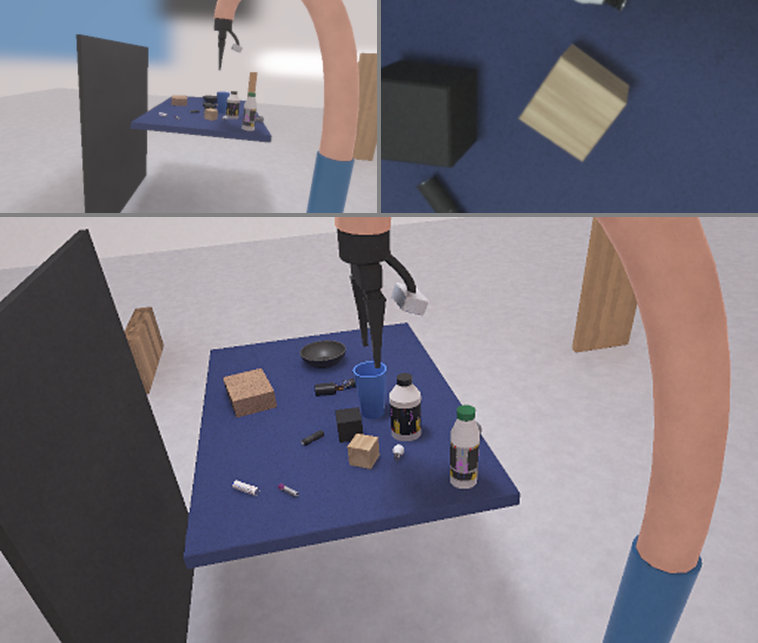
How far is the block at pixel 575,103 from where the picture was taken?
0.273m
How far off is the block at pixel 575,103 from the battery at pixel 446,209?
0.132m
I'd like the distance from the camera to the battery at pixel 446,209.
0.340m
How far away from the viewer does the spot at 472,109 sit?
0.319m
